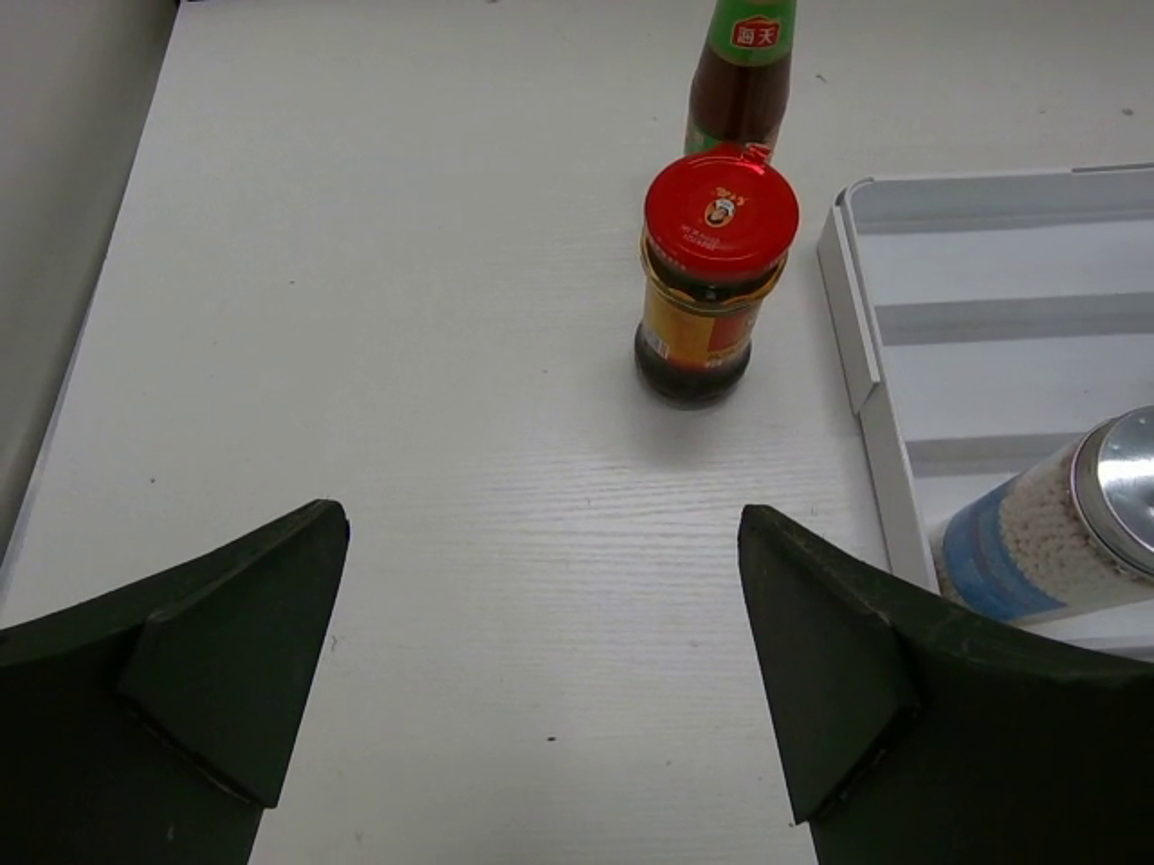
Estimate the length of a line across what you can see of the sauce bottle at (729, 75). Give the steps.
Physical span ≈ 4.7 cm
Opposite edges: (696, 72), (788, 82)
Apparent span = √((788 − 696)² + (82 − 72)²) = 93 px
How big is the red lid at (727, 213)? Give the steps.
Physical span ≈ 6.4 cm
Opposite edges: (656, 249), (786, 184)
Apparent span = √((786 − 656)² + (249 − 184)²) = 145 px
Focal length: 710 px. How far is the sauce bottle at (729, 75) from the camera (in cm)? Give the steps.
Depth = focal length × physical span / apparent span = 710 × 4.7 / 93 = 35.9 cm
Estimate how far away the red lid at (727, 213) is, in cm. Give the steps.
Depth = focal length × physical span / apparent span = 710 × 6.4 / 145 = 31.3 cm
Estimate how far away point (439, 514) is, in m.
0.39
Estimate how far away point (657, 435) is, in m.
0.41
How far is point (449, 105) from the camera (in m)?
0.52
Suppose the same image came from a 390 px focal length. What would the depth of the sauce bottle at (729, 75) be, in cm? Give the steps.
Depth = focal length × physical span / apparent span = 390 × 4.7 / 93 = 19.7 cm
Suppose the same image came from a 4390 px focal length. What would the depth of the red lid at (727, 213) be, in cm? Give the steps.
Depth = focal length × physical span / apparent span = 4390 × 6.4 / 145 = 193.8 cm
